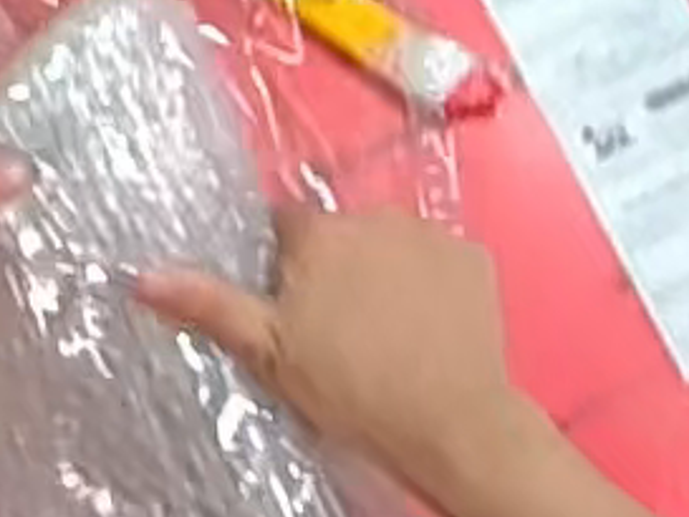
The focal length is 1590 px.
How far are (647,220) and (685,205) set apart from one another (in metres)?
0.022

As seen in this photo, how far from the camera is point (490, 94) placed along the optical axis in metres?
0.888

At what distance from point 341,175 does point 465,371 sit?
0.544ft

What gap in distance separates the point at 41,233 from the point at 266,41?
181 millimetres

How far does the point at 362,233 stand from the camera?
2.090 ft

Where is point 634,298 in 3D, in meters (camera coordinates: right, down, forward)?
(0.158, 0.022, 0.886)

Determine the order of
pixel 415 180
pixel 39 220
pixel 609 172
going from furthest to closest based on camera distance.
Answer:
pixel 609 172 → pixel 415 180 → pixel 39 220

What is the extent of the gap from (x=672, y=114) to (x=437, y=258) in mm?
306

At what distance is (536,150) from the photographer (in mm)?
901

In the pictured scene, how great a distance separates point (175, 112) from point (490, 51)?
0.300m

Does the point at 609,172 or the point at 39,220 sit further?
the point at 609,172

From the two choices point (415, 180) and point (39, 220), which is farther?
point (415, 180)

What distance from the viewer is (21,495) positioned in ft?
2.248

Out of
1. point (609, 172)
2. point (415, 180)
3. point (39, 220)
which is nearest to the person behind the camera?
point (39, 220)

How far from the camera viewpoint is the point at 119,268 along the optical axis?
2.087 feet

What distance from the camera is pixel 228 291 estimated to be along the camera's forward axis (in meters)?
0.635

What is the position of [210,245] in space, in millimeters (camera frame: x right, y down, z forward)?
(-54, -5, 645)

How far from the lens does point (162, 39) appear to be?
2.079 feet

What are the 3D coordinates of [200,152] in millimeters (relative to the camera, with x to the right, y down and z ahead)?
(-58, -43, 640)

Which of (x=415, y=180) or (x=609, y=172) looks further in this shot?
(x=609, y=172)

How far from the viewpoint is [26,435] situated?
2.201 ft

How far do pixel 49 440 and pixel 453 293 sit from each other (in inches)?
7.14

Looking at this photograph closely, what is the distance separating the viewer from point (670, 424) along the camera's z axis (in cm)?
87.4
